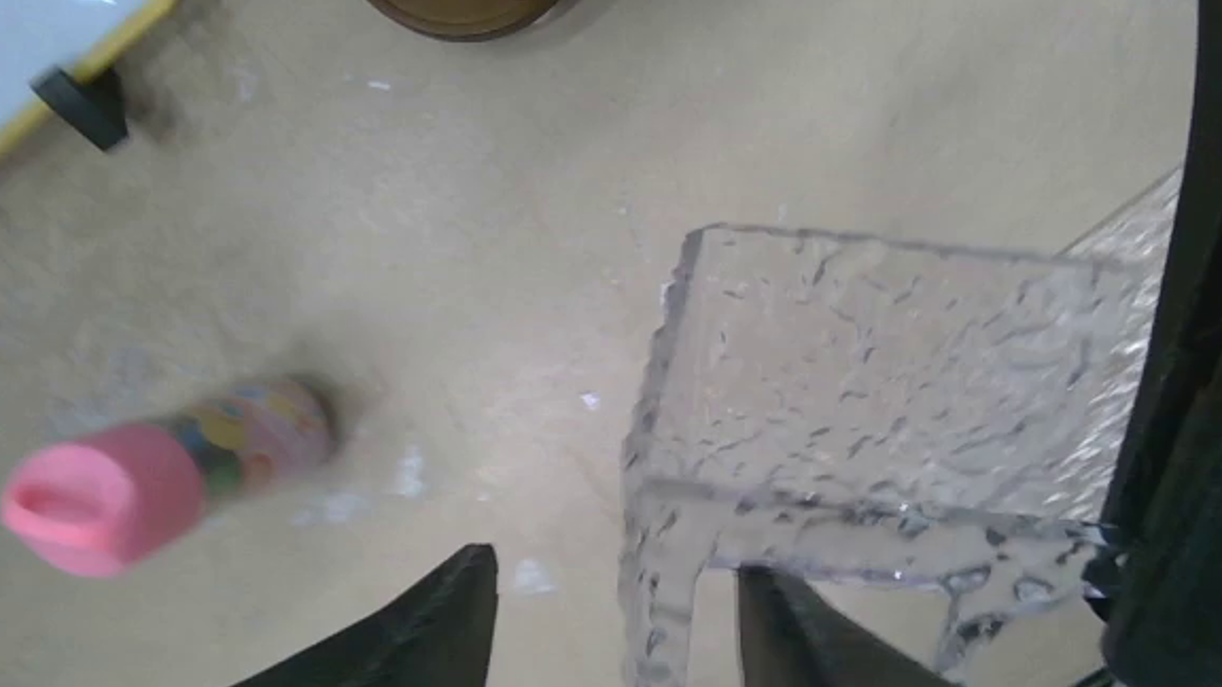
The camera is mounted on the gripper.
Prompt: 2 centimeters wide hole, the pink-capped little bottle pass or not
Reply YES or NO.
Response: NO.

